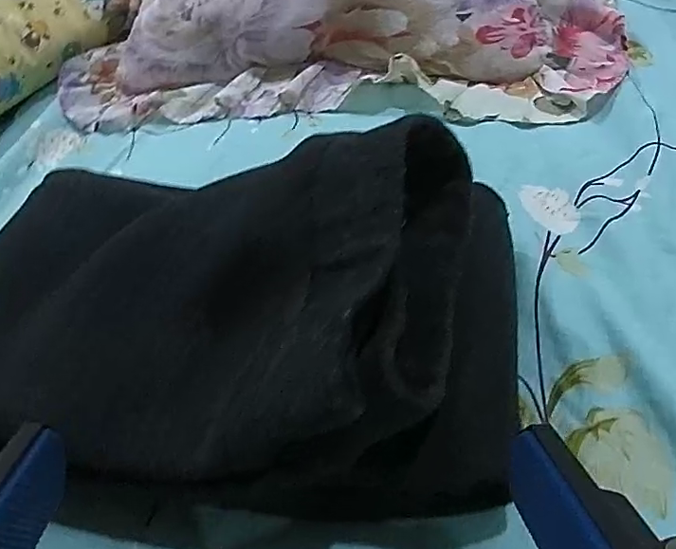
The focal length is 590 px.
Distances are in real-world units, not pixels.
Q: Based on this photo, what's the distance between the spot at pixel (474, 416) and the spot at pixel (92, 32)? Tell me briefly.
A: 20.7 inches
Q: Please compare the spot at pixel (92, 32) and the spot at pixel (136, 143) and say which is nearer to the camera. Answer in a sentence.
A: That's the spot at pixel (136, 143).
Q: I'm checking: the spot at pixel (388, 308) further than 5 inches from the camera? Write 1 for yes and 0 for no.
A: 1
